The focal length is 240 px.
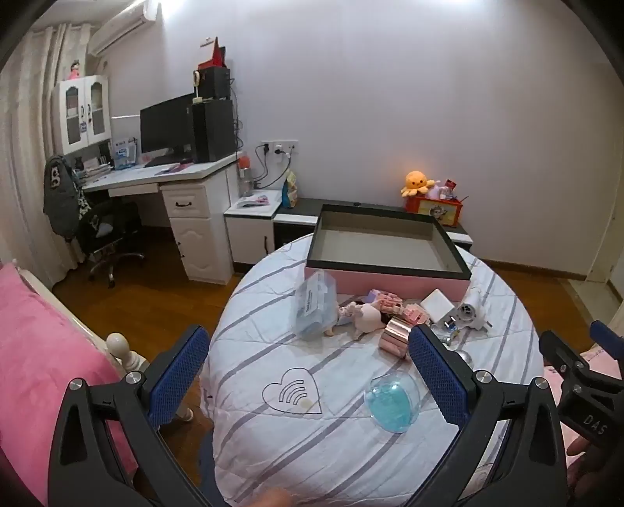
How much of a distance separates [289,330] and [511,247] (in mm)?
2088

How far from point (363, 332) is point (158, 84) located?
6.891ft

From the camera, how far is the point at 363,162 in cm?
140.5

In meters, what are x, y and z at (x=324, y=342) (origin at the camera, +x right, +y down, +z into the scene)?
(0.024, 0.114, 0.304)

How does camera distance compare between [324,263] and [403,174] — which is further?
[403,174]

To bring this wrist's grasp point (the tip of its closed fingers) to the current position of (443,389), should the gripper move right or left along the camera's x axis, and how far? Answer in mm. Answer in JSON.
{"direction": "right", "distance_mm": 49}

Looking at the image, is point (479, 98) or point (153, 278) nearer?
point (479, 98)

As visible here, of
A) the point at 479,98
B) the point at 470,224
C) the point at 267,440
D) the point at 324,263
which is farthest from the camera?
the point at 470,224

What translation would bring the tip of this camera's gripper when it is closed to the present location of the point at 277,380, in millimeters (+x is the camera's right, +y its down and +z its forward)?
(-33, 110, 124)

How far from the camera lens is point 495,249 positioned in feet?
4.975

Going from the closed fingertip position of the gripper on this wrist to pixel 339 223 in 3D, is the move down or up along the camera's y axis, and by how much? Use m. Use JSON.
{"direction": "up", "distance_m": 0.114}

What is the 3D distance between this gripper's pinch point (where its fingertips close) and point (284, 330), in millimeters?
202

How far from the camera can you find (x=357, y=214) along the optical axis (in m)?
0.549

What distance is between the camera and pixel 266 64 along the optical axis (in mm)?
1133

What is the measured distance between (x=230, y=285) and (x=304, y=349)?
1.265 meters

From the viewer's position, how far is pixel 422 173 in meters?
1.251

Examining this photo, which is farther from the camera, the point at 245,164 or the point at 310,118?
the point at 245,164

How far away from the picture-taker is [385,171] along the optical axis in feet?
4.626

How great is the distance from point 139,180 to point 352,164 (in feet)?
4.306

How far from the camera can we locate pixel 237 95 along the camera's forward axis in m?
1.267

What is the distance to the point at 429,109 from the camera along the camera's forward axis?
112.9cm

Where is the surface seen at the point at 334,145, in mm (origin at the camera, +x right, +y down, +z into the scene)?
(173, -693, 1381)

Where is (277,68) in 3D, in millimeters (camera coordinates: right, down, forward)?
(-176, -1157, 1141)

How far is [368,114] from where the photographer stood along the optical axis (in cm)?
123.4

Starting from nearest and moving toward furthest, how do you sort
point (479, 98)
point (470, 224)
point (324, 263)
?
1. point (324, 263)
2. point (479, 98)
3. point (470, 224)

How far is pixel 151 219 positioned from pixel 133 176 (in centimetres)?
86.8

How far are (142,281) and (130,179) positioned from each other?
731 mm
